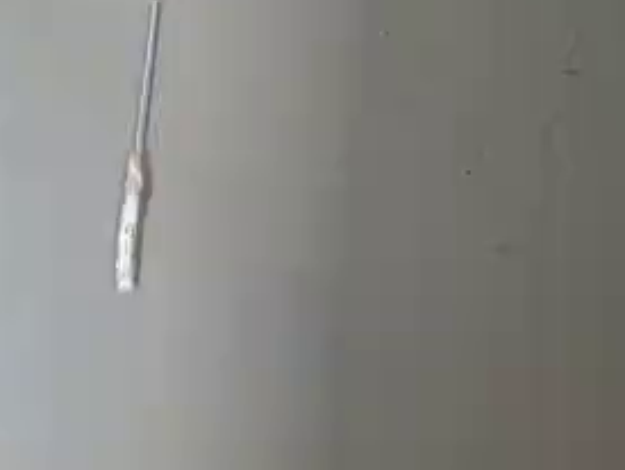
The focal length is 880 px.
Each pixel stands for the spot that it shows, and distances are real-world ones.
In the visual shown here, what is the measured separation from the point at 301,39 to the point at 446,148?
11.6 cm

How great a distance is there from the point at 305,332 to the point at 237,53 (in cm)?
18.7

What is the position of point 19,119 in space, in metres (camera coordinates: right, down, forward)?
(-0.195, -0.076, 0.594)

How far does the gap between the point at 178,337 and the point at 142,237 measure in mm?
71

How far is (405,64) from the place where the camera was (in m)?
0.574

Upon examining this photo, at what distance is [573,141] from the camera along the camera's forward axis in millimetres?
569

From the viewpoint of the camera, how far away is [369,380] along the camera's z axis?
23.08 inches

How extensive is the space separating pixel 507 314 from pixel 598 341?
0.062 meters

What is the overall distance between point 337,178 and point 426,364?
0.448ft

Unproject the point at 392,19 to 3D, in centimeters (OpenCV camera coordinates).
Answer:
(5.0, -13.4, 57.3)

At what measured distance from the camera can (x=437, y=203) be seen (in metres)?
0.577

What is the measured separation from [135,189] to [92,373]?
130 mm

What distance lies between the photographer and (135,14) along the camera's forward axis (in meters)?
0.585

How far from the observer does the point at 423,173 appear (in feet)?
1.892

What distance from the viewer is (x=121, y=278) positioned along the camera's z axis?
23.39 inches

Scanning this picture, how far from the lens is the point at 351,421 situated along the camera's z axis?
588 mm

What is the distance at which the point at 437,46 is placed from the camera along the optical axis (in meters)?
0.572

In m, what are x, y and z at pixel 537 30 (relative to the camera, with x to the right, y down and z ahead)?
(0.140, -0.126, 0.567)
